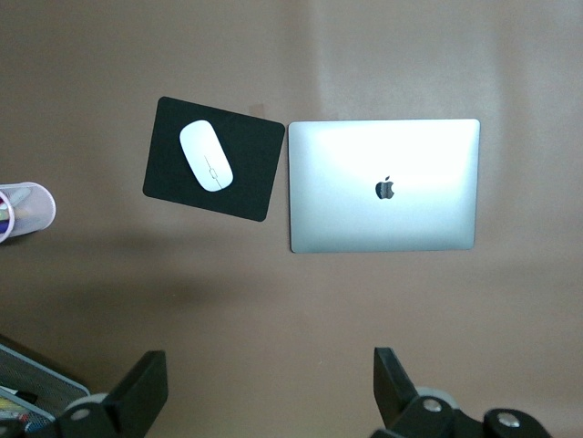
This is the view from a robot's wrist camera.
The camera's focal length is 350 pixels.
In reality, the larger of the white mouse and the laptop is the laptop.
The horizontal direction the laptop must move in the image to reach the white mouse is left.
